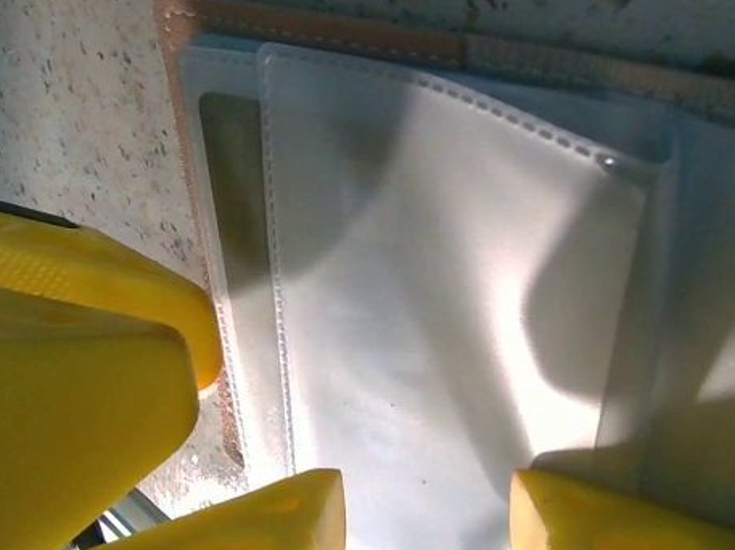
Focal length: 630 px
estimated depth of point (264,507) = 7.9 cm
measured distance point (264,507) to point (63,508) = 2.2 cm
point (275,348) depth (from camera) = 12.4 cm
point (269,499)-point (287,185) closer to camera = point (269,499)
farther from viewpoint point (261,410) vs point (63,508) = point (261,410)
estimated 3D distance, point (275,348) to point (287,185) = 3.6 cm
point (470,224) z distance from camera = 7.9 cm
